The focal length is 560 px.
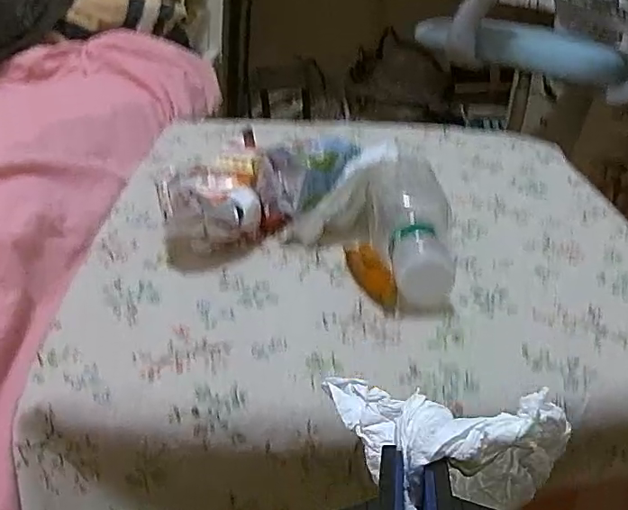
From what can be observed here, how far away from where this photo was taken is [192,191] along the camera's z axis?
395mm

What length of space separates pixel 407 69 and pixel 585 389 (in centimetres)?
171.7

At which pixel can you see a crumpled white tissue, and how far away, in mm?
[453,435], 116 mm

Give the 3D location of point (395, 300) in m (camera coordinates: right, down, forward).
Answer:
(0.056, 0.031, 0.378)

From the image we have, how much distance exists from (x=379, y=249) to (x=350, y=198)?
5.6 cm

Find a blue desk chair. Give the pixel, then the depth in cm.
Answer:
(551,51), 85.7 cm

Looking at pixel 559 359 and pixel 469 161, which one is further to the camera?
pixel 469 161

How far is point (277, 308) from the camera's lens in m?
0.366

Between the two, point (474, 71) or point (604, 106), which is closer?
point (604, 106)

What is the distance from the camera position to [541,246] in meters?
0.461

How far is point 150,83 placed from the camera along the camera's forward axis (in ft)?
2.546

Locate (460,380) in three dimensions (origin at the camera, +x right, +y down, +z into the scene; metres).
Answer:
(0.084, 0.072, 0.305)

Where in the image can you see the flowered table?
[318,350]

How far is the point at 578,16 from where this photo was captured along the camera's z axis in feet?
2.763

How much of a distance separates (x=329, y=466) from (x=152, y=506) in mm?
112

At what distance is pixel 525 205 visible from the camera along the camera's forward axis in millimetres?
536

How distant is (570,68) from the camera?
2.802 ft

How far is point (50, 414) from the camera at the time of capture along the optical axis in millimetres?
275

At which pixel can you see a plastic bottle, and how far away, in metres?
(413, 228), 0.378 metres

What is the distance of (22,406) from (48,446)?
0.087 feet

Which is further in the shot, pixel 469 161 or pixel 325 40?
pixel 325 40
